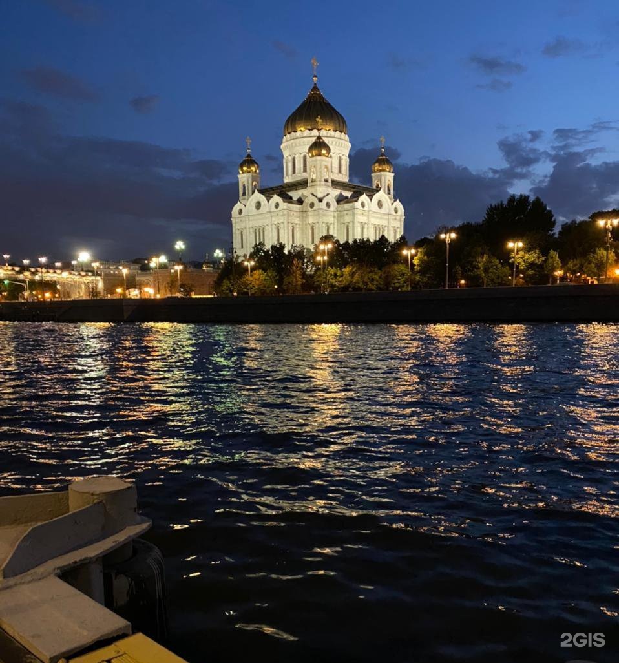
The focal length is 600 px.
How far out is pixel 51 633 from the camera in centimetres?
249

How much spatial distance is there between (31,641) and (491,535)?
13.9 ft

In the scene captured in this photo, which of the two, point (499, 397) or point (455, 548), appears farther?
point (499, 397)

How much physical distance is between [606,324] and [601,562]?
132 feet

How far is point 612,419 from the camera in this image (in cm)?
1074

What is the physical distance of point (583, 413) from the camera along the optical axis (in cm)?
1133

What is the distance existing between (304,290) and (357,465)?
6996 centimetres

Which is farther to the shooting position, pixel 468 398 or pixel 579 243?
pixel 579 243

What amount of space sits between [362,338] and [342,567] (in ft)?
91.3

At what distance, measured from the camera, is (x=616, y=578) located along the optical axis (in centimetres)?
469

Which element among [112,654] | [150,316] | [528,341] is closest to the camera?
[112,654]

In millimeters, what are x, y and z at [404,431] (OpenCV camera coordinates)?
(1559, 1644, 9859)

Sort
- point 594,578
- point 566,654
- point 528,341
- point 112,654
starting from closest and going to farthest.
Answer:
point 112,654 < point 566,654 < point 594,578 < point 528,341

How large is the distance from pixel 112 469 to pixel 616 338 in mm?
26993

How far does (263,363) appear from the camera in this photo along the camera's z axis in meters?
21.6

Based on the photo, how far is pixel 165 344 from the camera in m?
33.1

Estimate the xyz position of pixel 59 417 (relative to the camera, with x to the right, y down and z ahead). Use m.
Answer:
(-4.99, 1.71, 12.04)

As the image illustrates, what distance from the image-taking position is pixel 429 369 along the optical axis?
18.6 meters

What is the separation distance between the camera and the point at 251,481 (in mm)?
7355

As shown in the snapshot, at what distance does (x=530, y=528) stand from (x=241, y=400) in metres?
8.62

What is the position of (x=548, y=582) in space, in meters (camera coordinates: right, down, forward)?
(1.84, 1.93, 4.64)

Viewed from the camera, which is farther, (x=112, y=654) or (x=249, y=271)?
(x=249, y=271)

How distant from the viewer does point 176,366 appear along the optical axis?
850 inches
